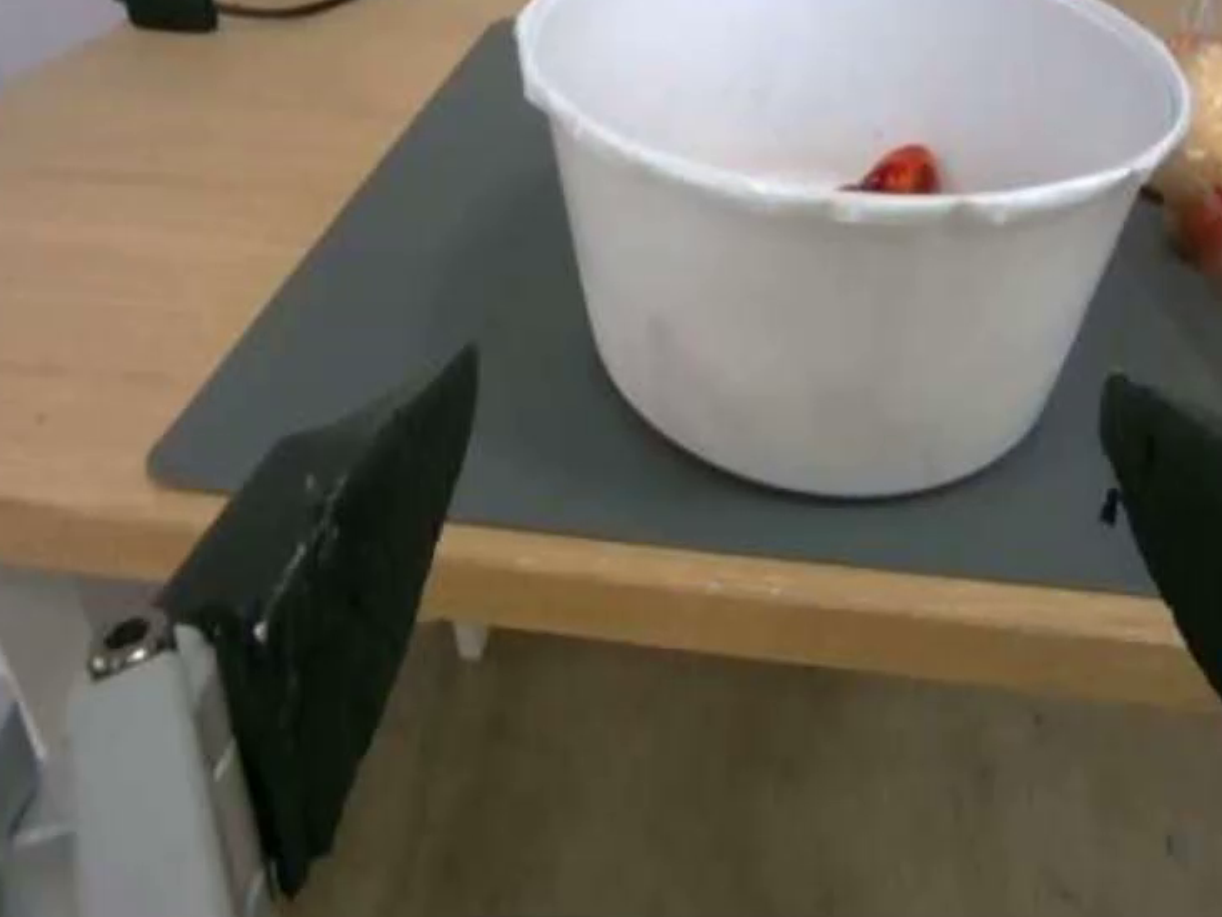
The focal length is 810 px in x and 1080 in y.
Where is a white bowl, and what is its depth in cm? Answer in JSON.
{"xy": [826, 339], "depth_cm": 24.2}
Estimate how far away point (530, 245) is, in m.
0.386
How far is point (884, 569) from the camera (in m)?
0.266
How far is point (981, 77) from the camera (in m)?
0.362
